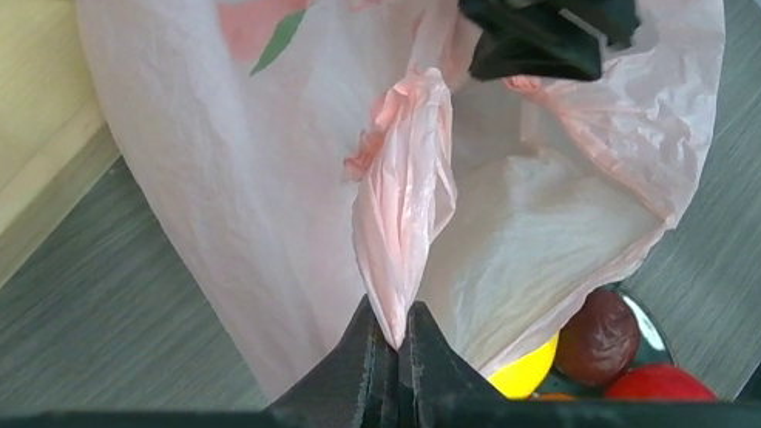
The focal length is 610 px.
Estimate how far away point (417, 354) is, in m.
0.104
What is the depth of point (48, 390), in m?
0.354
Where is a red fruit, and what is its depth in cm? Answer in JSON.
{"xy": [601, 339], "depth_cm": 39.7}
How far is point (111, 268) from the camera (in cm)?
38.0
